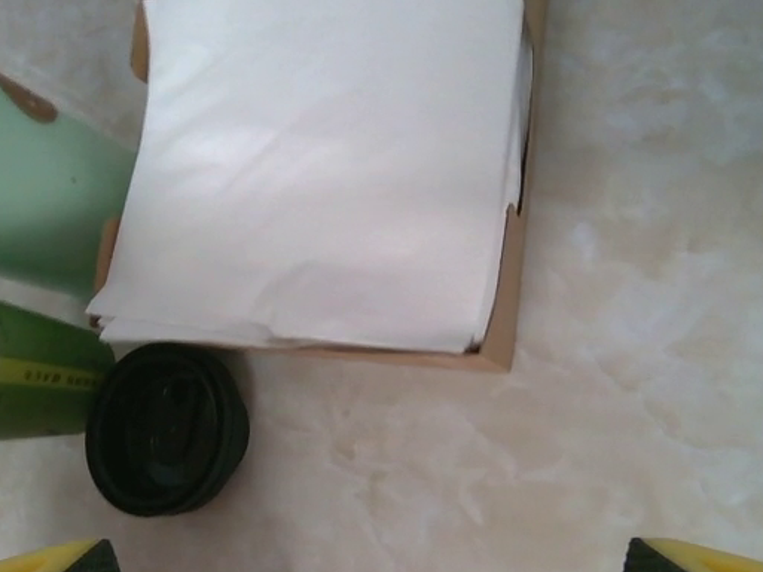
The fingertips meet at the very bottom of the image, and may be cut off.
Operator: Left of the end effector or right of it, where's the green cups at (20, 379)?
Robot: left
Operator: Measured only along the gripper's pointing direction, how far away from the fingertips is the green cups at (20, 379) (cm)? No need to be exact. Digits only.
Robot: 18
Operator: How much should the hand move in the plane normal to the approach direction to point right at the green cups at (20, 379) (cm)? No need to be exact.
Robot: left 17, down 6
